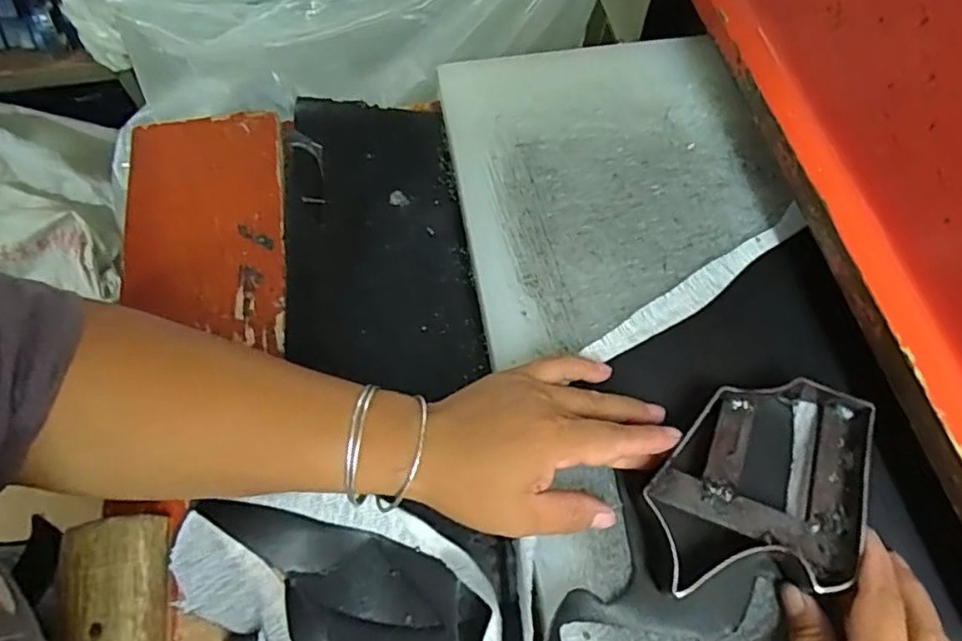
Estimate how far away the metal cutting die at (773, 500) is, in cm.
35.4
